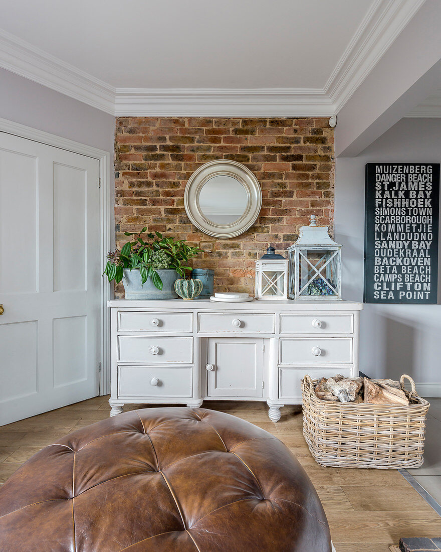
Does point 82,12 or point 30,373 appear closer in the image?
point 82,12

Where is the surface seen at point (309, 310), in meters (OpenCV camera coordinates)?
(0.59, 0.23, 2.22)

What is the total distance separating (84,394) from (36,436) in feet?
1.93

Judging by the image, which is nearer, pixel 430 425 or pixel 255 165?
pixel 430 425

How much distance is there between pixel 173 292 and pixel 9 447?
1344 millimetres

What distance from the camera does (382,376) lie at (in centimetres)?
271

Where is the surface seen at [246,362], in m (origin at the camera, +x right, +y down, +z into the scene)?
(0.18, 0.59, 2.29)

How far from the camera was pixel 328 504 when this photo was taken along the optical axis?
1.48 metres

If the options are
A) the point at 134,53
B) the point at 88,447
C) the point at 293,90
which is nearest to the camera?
the point at 88,447

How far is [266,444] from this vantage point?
3.51 ft

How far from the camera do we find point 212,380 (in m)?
2.30

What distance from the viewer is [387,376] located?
107 inches

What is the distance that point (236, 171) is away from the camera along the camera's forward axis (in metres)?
2.73

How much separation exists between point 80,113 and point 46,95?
0.26 metres

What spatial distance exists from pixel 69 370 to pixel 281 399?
5.24 ft

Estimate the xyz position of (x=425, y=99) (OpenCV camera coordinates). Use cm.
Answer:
(161, -138, 262)

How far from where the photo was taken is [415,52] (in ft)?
5.35

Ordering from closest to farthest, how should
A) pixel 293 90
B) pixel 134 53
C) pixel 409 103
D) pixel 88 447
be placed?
pixel 88 447, pixel 409 103, pixel 134 53, pixel 293 90

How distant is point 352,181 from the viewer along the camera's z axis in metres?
2.75

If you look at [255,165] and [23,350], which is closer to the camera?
[23,350]

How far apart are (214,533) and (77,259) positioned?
2259 millimetres

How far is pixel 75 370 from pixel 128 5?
7.92 ft

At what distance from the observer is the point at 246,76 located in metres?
2.47
